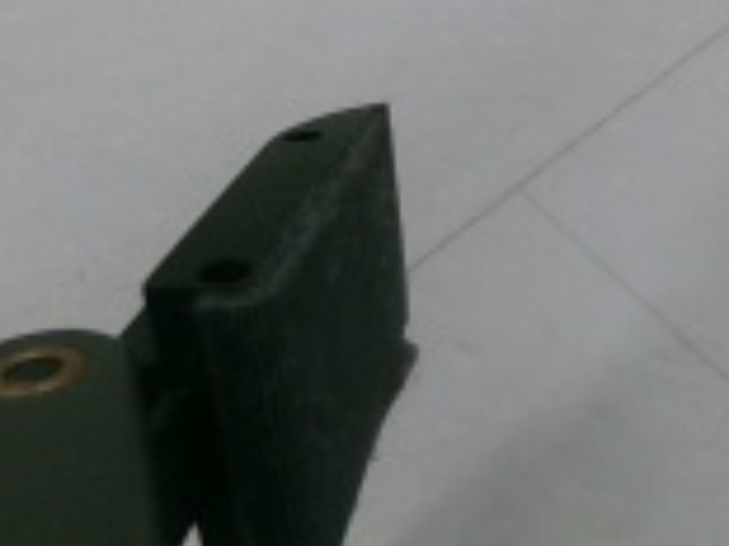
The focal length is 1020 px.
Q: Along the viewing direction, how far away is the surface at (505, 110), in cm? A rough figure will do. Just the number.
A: 17
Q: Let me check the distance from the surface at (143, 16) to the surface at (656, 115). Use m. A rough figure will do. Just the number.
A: 0.09
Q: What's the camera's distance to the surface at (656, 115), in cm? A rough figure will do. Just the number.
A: 16
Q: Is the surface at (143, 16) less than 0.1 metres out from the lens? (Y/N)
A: N
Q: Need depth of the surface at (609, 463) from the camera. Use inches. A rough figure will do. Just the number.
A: 5
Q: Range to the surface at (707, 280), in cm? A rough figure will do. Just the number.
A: 15
